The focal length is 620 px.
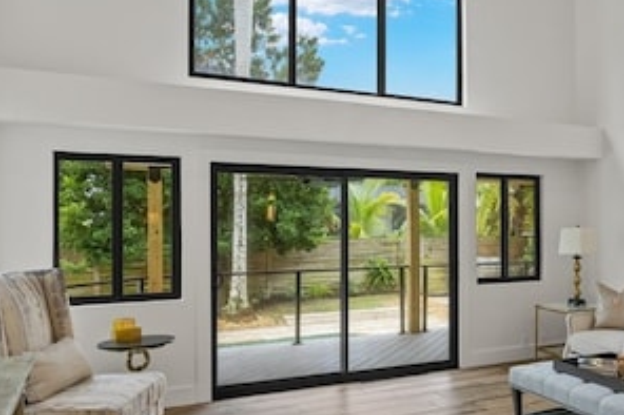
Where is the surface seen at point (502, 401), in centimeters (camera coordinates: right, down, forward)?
(152, 155, 467)

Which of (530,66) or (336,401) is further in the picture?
(530,66)

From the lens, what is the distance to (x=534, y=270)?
244 inches

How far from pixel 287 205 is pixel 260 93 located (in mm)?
978

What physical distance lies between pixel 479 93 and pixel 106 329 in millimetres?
3998

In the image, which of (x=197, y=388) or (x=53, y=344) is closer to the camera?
(x=53, y=344)

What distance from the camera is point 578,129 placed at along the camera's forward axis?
19.5ft

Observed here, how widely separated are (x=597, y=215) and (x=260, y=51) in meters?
3.74

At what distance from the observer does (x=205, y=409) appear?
16.3ft

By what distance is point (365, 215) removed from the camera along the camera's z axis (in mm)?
5798

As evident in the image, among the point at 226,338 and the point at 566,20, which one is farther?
the point at 566,20

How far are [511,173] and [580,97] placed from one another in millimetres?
1256

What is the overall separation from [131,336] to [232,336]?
3.90ft

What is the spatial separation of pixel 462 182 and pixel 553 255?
1342 mm

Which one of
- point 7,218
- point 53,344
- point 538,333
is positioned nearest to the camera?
point 53,344

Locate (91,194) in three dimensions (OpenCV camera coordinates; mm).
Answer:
(-1587, -82, 5137)

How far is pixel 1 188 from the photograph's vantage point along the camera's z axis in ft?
16.2

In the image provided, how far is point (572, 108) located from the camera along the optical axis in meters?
6.46

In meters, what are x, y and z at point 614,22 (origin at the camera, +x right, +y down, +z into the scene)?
(3.11, -1.92, 5.94)

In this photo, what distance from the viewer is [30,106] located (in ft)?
15.6

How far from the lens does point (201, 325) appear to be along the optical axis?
5221 mm

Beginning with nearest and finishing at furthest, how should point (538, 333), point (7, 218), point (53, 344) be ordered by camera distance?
point (53, 344) → point (7, 218) → point (538, 333)

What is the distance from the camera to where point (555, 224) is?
6.21 m
